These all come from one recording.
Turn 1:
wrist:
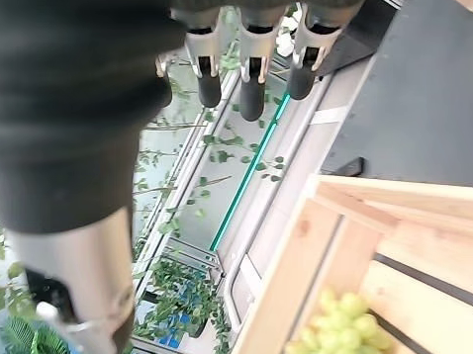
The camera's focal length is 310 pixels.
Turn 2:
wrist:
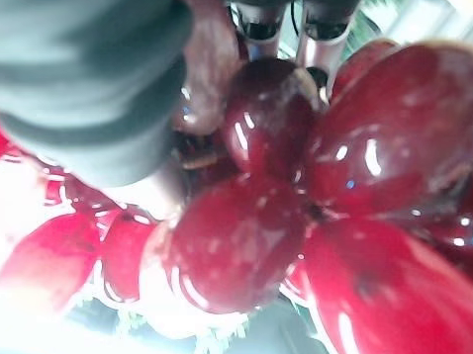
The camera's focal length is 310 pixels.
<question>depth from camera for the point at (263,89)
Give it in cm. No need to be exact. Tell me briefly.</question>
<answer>8 cm.</answer>
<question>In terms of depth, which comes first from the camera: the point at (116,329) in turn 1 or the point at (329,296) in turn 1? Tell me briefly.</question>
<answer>the point at (116,329) in turn 1</answer>
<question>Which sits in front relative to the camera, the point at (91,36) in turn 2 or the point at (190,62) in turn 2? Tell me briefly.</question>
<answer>The point at (91,36) in turn 2 is closer to the camera.</answer>
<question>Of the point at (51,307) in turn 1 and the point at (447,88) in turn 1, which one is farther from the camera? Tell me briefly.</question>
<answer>I'd go with the point at (447,88) in turn 1.</answer>
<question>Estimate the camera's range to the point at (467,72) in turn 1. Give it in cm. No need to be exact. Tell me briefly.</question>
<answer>43 cm.</answer>
